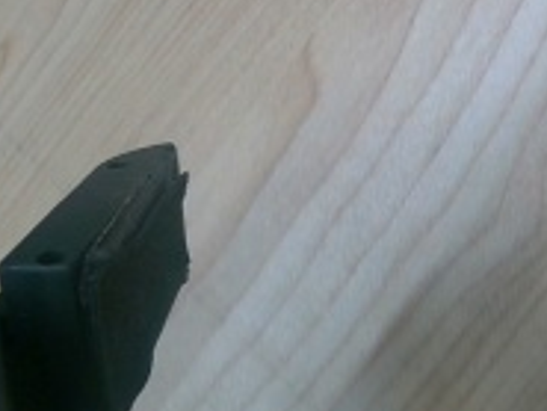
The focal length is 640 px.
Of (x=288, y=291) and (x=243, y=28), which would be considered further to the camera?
(x=243, y=28)

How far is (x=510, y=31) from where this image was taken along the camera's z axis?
0.142m

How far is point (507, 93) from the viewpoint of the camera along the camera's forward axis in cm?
13.8

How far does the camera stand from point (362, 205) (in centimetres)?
14.5

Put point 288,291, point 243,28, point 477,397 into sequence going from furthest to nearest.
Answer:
1. point 243,28
2. point 288,291
3. point 477,397

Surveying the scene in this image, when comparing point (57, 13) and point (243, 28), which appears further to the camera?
point (57, 13)

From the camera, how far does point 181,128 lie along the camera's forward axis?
174mm

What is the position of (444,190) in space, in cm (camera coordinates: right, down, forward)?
(3.8, -0.3, 13.8)

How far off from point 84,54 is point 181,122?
0.046 meters

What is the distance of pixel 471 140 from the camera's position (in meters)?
0.138

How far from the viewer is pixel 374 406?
0.131 metres

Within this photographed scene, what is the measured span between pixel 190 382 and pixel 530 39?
11.1 centimetres

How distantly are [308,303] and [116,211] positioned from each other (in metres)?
0.068

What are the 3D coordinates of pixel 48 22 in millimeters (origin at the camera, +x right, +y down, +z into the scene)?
(-71, -58, 211)

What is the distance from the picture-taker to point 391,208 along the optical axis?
0.465ft

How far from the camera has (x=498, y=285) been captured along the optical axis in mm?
127

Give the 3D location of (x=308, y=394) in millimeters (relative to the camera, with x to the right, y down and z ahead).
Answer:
(8, 41, 138)

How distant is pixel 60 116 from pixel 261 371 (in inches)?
3.96

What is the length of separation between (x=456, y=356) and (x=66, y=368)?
0.081 metres

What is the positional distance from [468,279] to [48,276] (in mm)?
87

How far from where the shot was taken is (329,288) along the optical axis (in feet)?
0.469

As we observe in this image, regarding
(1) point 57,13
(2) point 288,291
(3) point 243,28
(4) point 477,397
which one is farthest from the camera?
(1) point 57,13
